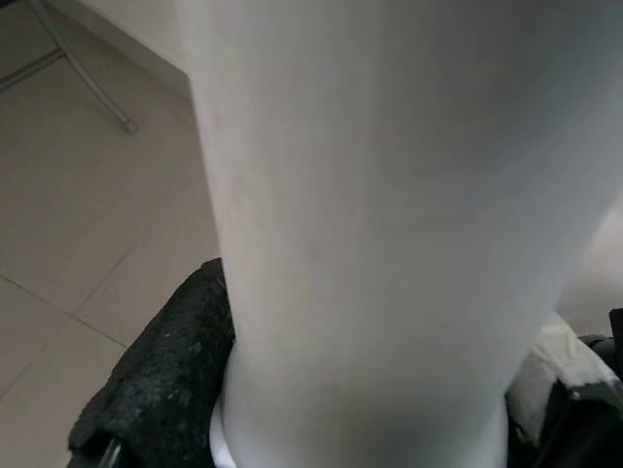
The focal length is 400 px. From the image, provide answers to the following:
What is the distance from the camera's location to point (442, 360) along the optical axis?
61 mm

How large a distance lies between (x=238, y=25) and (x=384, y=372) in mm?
54

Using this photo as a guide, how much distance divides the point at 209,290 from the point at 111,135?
3.235 feet

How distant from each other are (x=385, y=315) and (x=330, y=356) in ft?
0.038

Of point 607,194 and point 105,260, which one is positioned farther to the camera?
point 105,260

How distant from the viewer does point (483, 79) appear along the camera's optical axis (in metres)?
0.049

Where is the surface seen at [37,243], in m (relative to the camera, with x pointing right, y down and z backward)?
(-0.567, 0.017, -0.801)

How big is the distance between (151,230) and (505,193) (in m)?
0.904

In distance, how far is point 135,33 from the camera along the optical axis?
3.026ft

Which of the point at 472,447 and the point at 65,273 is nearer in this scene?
the point at 472,447

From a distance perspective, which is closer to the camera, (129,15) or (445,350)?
(445,350)

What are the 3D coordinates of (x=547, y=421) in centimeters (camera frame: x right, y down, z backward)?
(3.6, 2.9, -6.2)

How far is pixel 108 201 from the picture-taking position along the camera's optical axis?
2.818ft

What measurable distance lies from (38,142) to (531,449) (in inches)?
40.53

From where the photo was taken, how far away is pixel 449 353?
0.199 feet

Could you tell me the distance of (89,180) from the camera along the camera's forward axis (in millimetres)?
858

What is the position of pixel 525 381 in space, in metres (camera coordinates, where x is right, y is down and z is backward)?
(0.035, 0.024, -0.065)

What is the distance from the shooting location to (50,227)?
0.813 m

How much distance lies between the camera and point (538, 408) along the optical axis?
0.063 m

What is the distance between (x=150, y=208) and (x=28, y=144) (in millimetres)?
278

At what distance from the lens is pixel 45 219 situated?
0.814 meters
